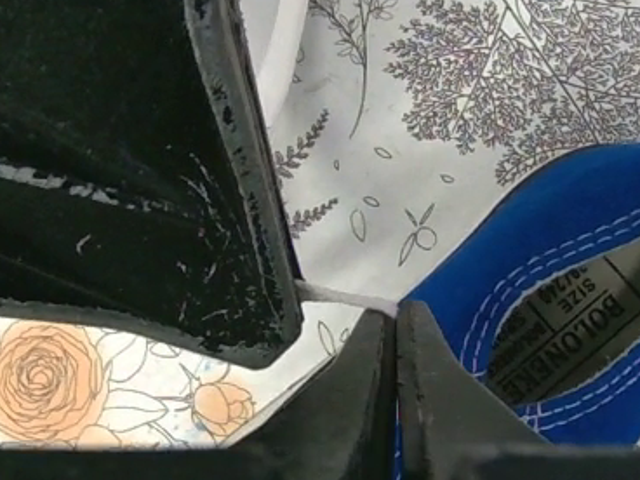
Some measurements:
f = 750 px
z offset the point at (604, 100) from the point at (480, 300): 0.06m
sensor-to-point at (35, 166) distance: 0.10m
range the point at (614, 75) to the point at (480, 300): 0.10m
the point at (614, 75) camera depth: 0.22m
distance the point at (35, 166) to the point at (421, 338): 0.06m
